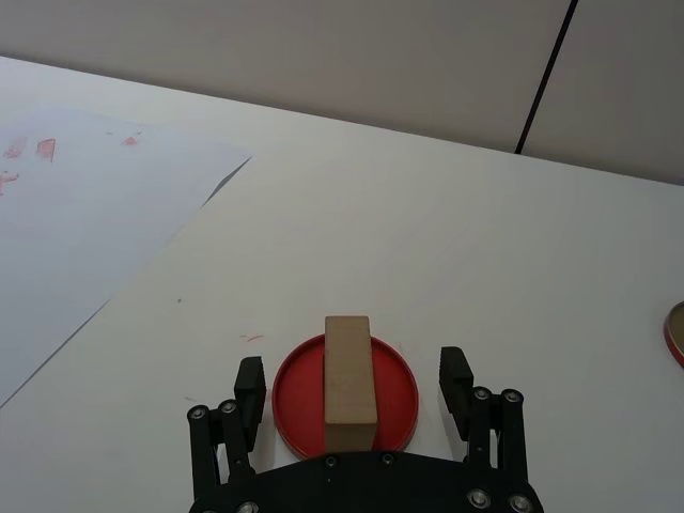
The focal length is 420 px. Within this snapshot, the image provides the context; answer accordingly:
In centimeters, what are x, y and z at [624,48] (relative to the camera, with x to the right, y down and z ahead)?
(18.7, -13.8, 27.6)

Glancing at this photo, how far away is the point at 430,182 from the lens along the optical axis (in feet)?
1.02

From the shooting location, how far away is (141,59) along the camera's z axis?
0.40 meters

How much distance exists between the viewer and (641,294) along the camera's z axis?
0.24 metres

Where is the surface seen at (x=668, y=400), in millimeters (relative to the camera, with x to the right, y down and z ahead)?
(156, 68, 199)

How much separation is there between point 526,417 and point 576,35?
25.0cm

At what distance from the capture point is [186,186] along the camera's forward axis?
0.30m

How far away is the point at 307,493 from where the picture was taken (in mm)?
106

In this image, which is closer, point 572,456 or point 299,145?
point 572,456

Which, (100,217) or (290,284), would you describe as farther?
(100,217)

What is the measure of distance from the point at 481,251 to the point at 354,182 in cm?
10.4

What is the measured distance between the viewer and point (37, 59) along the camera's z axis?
0.44m

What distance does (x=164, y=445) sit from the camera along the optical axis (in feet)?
0.58

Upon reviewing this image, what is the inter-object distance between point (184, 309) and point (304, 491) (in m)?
0.14

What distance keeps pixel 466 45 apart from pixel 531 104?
67mm

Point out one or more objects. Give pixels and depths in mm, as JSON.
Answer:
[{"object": "stamp", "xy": [352, 369], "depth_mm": 158}]

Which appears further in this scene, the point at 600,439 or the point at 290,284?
the point at 290,284

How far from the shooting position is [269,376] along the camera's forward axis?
20.0cm
